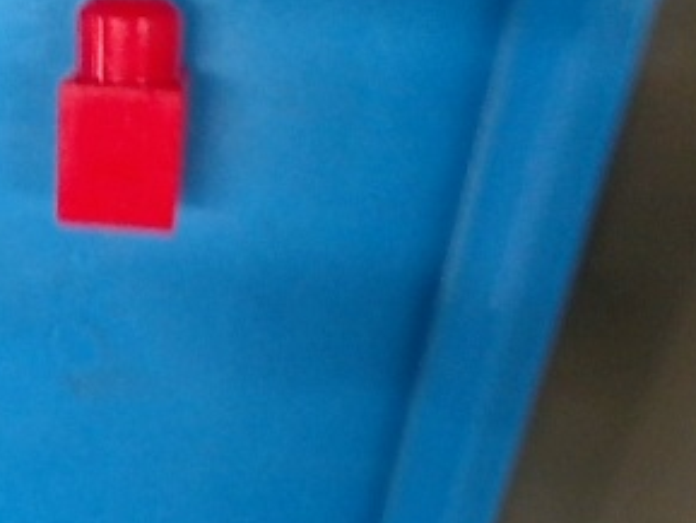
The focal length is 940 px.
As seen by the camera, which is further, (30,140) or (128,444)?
(128,444)

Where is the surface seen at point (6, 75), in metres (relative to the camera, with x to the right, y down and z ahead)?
(-0.095, -0.052, 0.252)

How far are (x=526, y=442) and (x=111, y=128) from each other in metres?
0.17

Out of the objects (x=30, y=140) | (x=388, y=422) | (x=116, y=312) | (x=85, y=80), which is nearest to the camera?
(x=85, y=80)

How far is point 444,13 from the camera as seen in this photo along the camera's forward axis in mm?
260

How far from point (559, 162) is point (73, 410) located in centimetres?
16.4

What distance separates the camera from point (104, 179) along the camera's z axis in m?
0.23

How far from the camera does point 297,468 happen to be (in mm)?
306

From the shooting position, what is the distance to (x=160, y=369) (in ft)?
0.95

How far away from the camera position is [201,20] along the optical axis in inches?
9.98

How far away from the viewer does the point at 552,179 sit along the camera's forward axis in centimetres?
25.4

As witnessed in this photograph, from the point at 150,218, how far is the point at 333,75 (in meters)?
0.07

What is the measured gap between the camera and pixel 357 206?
0.28 meters

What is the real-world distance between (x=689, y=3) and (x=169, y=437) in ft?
0.64

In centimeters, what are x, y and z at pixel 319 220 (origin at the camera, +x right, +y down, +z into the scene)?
(-0.9, -1.2, 27.7)

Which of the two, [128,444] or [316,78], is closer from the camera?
[316,78]

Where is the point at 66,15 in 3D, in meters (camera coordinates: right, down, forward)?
(-0.076, -0.067, 0.249)

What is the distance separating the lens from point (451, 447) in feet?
0.94

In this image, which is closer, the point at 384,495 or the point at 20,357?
the point at 20,357

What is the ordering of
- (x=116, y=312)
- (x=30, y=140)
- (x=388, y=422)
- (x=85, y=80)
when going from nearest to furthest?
(x=85, y=80)
(x=30, y=140)
(x=116, y=312)
(x=388, y=422)

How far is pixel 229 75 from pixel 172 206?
0.143ft

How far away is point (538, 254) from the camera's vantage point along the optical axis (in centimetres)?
26.0

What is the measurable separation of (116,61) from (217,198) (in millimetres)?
57
